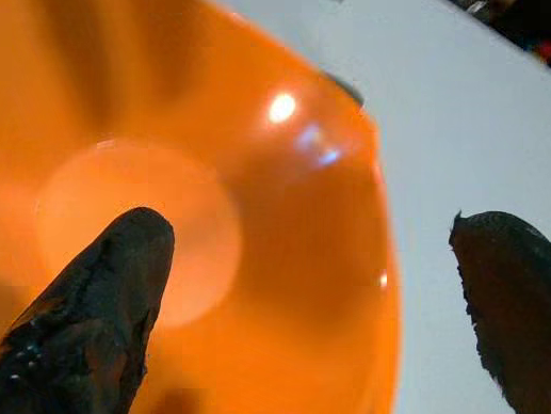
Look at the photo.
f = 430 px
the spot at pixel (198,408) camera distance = 0.147 metres
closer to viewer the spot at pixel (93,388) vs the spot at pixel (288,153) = the spot at pixel (93,388)
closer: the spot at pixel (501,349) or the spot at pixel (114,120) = the spot at pixel (501,349)
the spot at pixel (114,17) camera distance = 0.173 metres
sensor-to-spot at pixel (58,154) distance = 0.173 metres
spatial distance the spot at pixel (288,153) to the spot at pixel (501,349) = 0.148 metres
